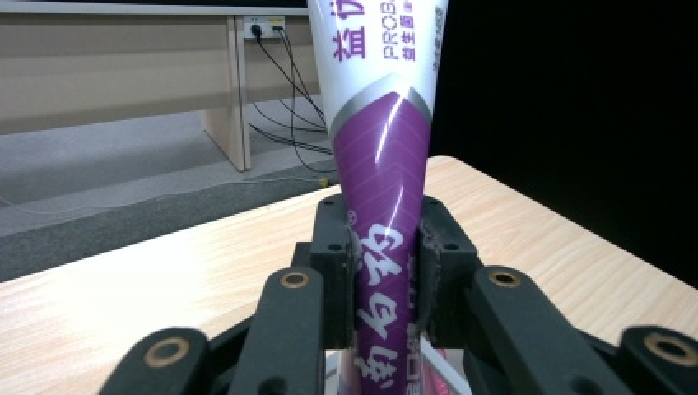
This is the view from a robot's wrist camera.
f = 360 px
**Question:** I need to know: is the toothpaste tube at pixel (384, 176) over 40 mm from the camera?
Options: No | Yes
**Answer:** Yes

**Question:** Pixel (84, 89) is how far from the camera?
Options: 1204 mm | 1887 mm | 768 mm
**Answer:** 1204 mm

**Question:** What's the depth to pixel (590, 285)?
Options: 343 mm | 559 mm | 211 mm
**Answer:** 343 mm

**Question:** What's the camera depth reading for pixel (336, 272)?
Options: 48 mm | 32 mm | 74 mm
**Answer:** 74 mm

